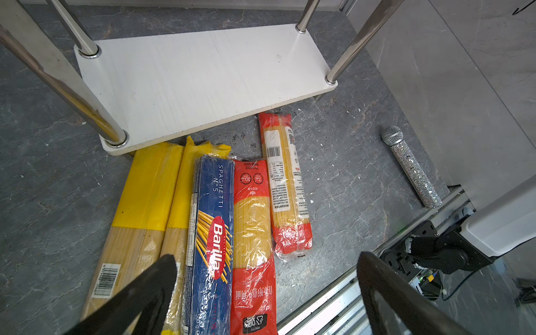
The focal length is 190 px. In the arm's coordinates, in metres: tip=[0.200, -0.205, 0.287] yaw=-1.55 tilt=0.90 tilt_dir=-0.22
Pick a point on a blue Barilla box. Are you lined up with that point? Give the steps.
Blue Barilla box: at (214, 232)
Going straight down, the gripper lands at: (224, 252)
Offset right in the image ≈ -0.018 m
Offset up in the image ≈ 0.027 m
Image right, in the arm's axes = (cos(yaw), sin(yaw)) = (cos(-1.55), sin(-1.55)) = (0.021, -1.000)
Image up, in the arm's axes = (-sin(yaw), cos(yaw)) = (1.000, 0.021)
Move = offset right × image right + offset up × image up = -0.018 × (0.021, -1.000) + 0.027 × (1.000, 0.021) = (0.027, 0.019) m
Goal = tip + move = (0.200, -0.205) + (0.027, 0.019) = (0.227, -0.186) m
Length of the move = √(0.027² + 0.019²) = 0.033 m
Lined up (within 0.02 m)? 0.033 ≥ 0.02, so no
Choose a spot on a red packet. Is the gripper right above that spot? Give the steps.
Red packet: at (252, 232)
Going straight down, the gripper lands at: (224, 252)
Offset right in the image ≈ 0.048 m
Offset up in the image ≈ 0.029 m
Image right, in the arm's axes = (cos(yaw), sin(yaw)) = (cos(-1.55), sin(-1.55)) = (0.021, -1.000)
Image up, in the arm's axes = (-sin(yaw), cos(yaw)) = (1.000, 0.021)
Move = offset right × image right + offset up × image up = 0.048 × (0.021, -1.000) + 0.029 × (1.000, 0.021) = (0.030, -0.047) m
Goal = tip + move = (0.200, -0.205) + (0.030, -0.047) = (0.230, -0.252) m
Length of the move = √(0.030² + (-0.047)²) = 0.056 m
Lined up (within 0.02 m)? 0.056 ≥ 0.02, so no
